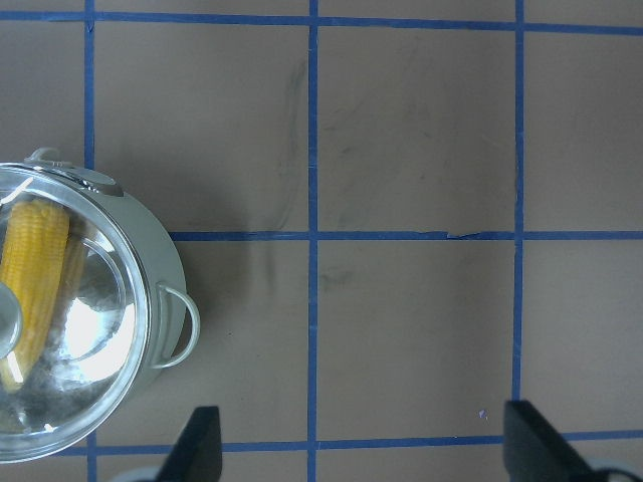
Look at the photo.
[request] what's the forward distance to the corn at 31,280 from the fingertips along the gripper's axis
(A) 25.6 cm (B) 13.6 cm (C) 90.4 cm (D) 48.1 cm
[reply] A
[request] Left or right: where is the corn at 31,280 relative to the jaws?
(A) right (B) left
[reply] B
